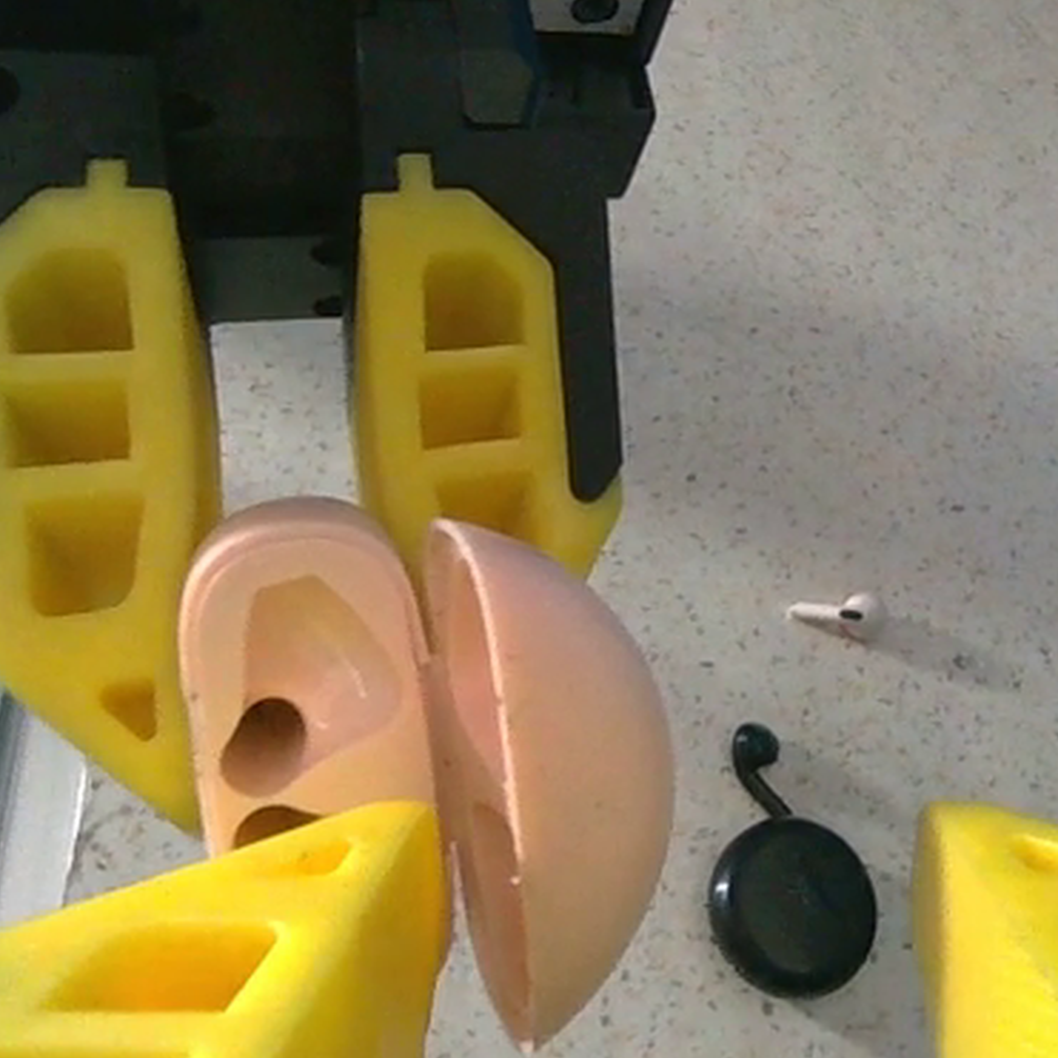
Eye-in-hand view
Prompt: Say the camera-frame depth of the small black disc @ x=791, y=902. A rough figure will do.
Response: That's 31 cm.

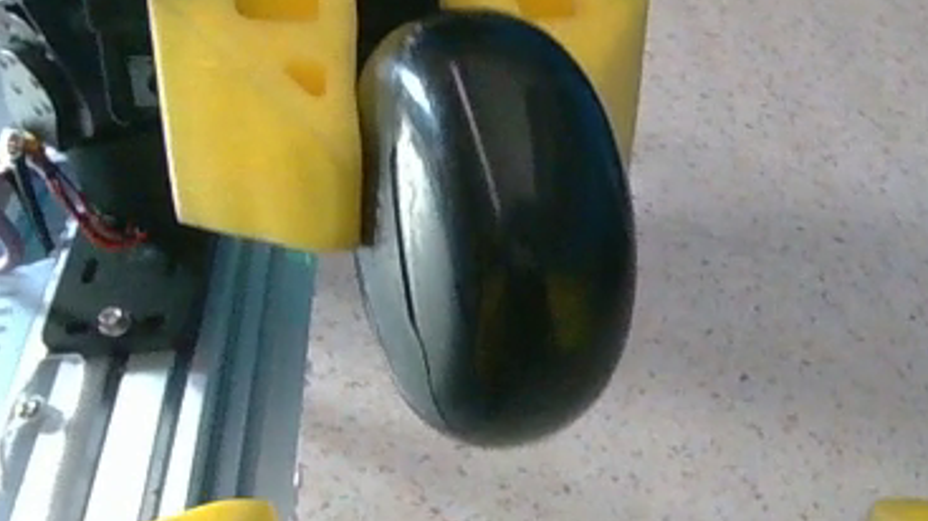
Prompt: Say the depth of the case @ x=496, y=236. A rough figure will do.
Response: That's 9 cm.

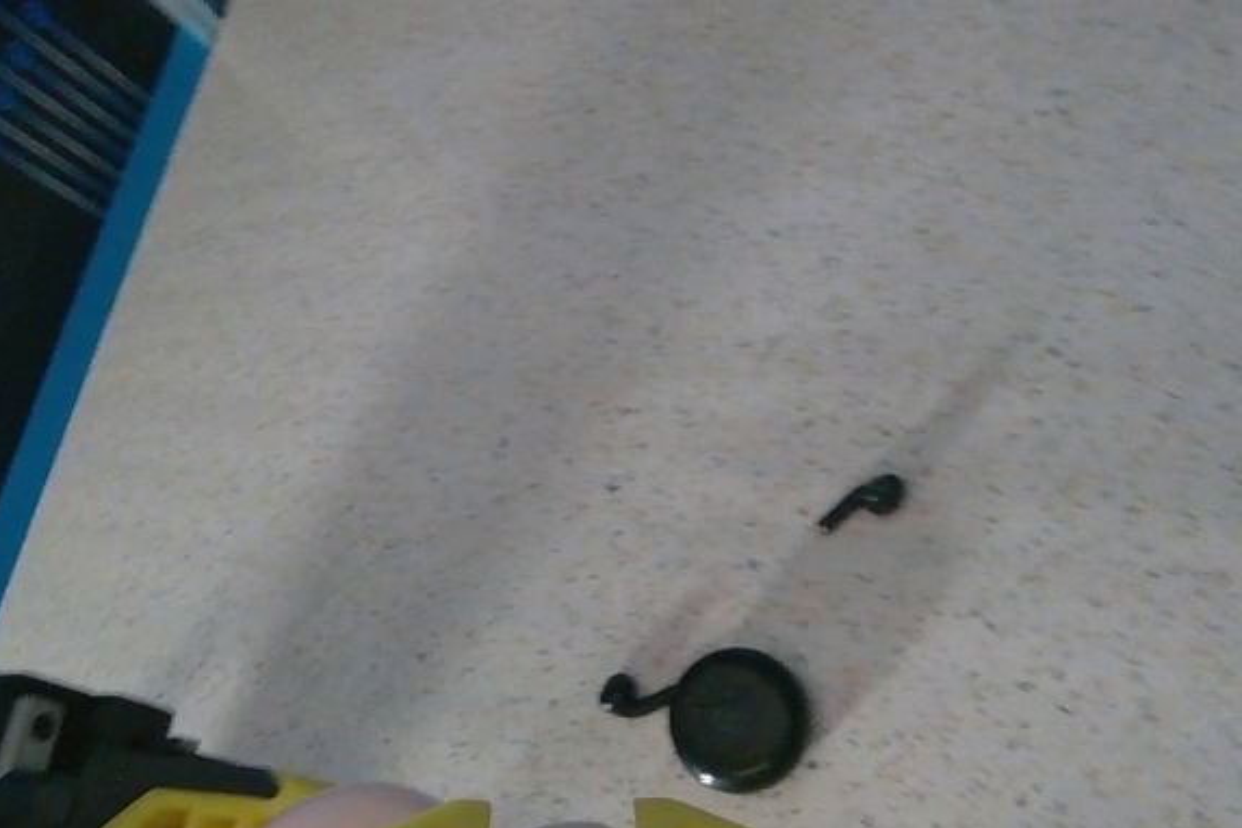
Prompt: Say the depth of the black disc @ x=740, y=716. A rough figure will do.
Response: That's 28 cm.

